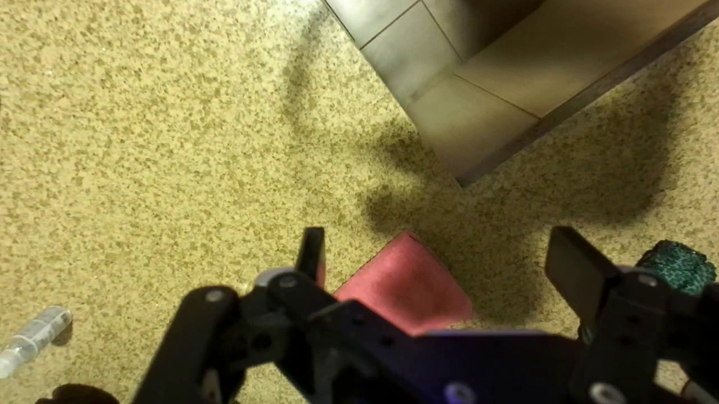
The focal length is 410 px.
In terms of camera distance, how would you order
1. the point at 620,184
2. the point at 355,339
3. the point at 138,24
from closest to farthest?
the point at 355,339
the point at 138,24
the point at 620,184

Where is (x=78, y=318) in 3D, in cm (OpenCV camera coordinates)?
(-36.8, 15.0, 53.6)

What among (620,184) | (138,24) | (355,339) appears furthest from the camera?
(620,184)

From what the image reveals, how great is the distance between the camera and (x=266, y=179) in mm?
466

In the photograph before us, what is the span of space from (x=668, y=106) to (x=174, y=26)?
512 millimetres

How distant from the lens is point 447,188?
0.470 metres

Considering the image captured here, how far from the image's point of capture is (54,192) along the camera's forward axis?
0.472m

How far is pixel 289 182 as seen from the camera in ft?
1.536

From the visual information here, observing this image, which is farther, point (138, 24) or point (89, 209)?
point (89, 209)

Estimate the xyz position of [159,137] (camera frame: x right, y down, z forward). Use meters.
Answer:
(-0.222, -0.072, 0.450)

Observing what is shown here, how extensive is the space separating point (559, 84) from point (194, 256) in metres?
0.467

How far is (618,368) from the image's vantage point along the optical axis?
2.96 inches

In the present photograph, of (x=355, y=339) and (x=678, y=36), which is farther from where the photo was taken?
(x=678, y=36)

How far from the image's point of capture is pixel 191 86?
16.92 inches

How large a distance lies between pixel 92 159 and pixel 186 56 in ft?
0.533

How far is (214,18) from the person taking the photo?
0.406 meters

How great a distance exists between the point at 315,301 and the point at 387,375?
3.5 centimetres

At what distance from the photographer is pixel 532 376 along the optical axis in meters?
0.084

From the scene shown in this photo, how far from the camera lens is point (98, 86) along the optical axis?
43.1 cm

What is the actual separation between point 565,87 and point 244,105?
34.7 centimetres

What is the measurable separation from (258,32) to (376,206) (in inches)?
8.77

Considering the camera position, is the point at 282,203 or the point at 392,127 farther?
the point at 282,203

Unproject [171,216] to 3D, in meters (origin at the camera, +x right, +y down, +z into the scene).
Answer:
(-0.224, 0.016, 0.483)
